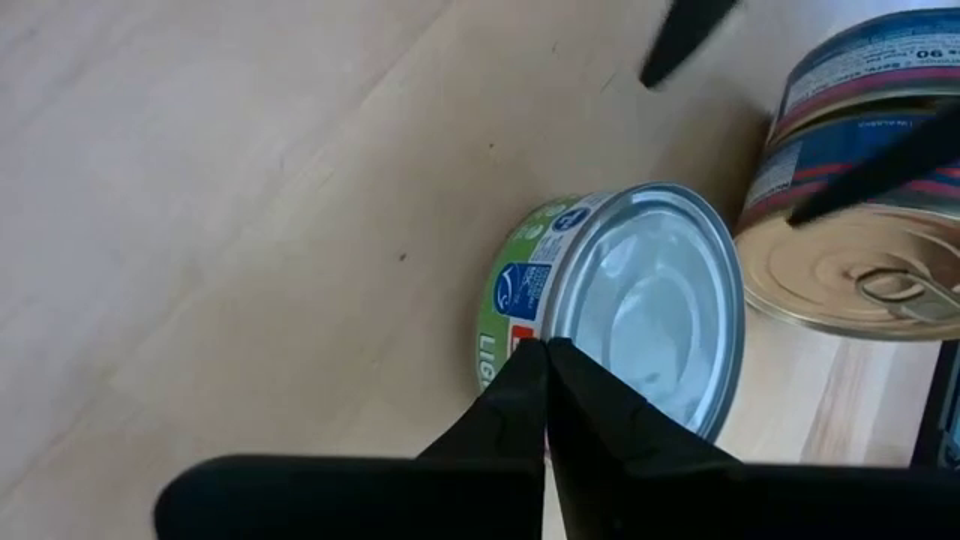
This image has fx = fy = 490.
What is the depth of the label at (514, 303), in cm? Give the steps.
Physical size ≈ 5.7 cm
Opposite edges: (477, 375), (571, 197)
Size in the image = √((571 - 477)² + (375 - 197)²) = 201 px
Distance = focal length · physical size / size in the image = 490 · 5.7 / 201 = 13.9 cm
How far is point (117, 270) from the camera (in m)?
0.105
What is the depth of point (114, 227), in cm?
10.5
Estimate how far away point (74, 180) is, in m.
0.102
